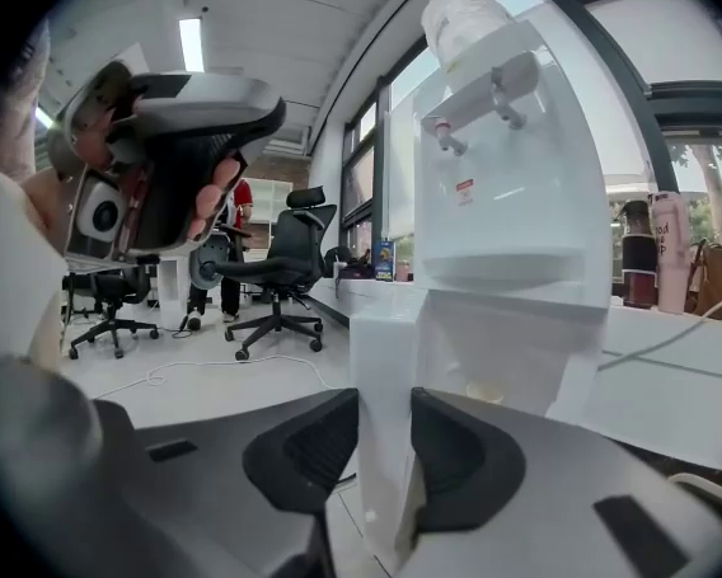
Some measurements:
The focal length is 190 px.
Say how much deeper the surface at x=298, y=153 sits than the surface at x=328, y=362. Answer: 74.9 inches
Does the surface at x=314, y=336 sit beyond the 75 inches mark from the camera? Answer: no
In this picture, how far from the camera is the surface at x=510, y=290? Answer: 7.3 inches
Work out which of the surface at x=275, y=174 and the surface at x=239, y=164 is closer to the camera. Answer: the surface at x=239, y=164
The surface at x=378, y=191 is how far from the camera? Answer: 61.0 inches
